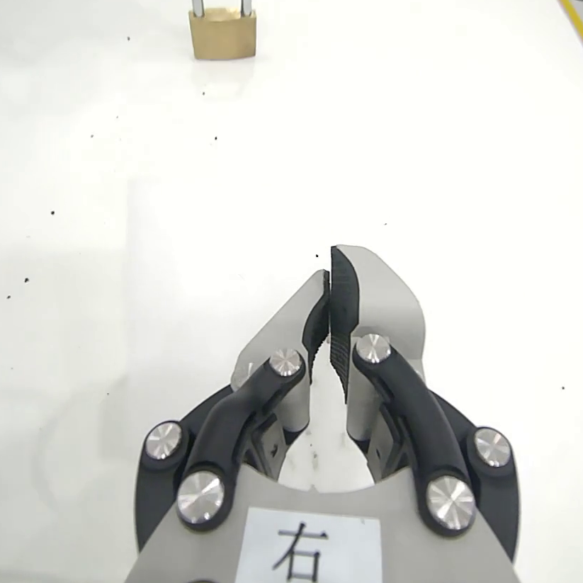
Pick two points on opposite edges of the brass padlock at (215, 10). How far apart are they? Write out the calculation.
Real span: about 4.2 cm
Edges: (190, 10), (253, 10)
Span in pixels = 253 - 190 = 63 px
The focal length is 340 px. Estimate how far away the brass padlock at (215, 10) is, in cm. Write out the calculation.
Distance = focal length * real span / span in pixels = 340 * 4.2 / 63 = 22.7 cm
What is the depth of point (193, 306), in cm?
18.9
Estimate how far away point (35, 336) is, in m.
0.171
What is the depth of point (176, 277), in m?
0.193
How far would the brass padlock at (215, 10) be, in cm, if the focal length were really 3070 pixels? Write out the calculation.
Distance = focal length * real span / span in pixels = 3070 * 4.2 / 63 = 204.7 cm
